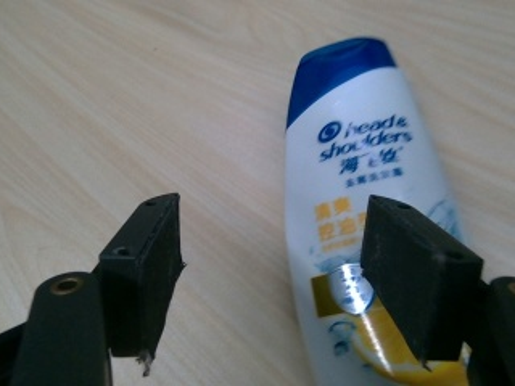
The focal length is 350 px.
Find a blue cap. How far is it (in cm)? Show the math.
Position in the image: (341, 60)
Edges: (292, 93), (382, 42)
Span in the image = sqrt((382 - 292)^2 + (93 - 42)^2) = 103 px
Physical span ≈ 4.4 cm
Depth = focal length * physical span / span in the image = 350 * 4.4 / 103 = 15.0 cm
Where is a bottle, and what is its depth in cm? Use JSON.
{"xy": [359, 150], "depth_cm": 12.5}
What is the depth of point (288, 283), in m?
0.145
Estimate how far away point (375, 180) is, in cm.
11.8
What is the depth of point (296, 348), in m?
0.134
